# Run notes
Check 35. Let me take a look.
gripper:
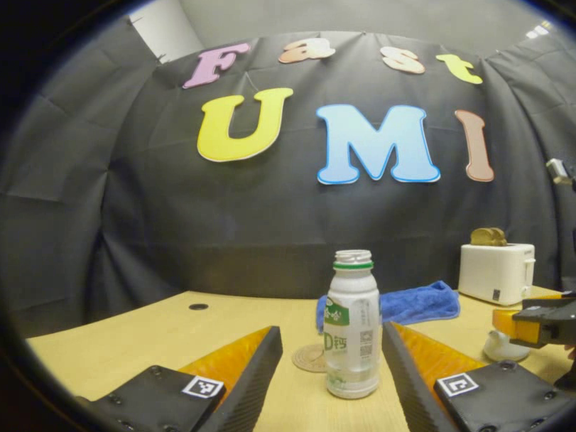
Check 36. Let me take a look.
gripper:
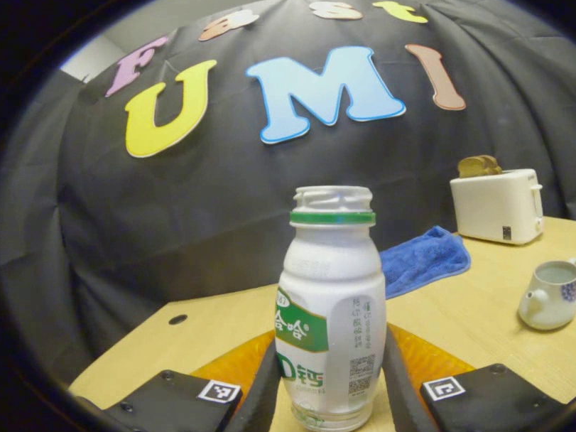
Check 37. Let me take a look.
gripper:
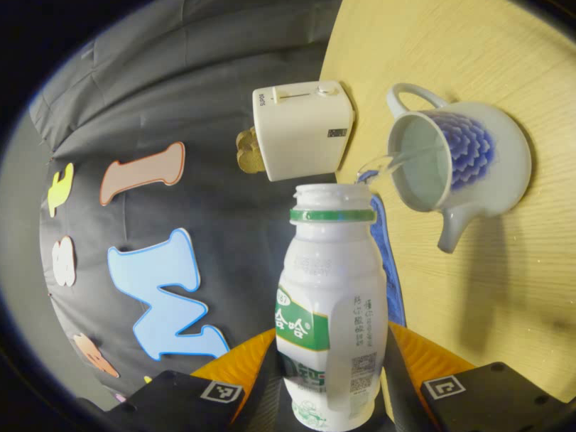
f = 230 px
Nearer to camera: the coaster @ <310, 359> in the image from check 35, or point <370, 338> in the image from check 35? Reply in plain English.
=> Point <370, 338> in the image from check 35 sits closer.
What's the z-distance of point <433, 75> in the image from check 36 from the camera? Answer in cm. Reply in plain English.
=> It's 44.5 centimeters away.
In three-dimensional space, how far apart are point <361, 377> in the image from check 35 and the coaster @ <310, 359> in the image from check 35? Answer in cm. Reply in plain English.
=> Approximately 12.7 centimeters.
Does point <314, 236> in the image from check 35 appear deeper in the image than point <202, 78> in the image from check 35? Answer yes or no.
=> no
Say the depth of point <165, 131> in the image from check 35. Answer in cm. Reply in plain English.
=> About 70.9 centimeters from the camera.
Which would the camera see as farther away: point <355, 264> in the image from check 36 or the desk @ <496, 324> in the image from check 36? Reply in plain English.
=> The desk @ <496, 324> in the image from check 36 is more distant.
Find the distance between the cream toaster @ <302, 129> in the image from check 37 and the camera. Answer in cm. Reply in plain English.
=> I'd estimate 39.2 centimeters.
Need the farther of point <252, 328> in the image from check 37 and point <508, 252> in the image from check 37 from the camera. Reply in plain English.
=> Point <252, 328> in the image from check 37 is farther.
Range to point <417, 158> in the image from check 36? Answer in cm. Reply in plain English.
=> It's roughly 47.5 centimeters from the lens.
